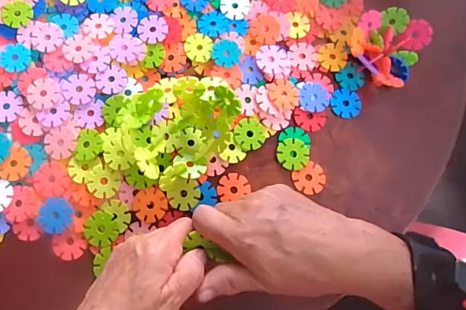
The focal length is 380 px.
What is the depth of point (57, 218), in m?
0.347
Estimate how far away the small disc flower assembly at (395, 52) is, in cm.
39.7
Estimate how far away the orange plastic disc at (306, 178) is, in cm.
36.9
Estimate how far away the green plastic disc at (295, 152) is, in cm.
37.5
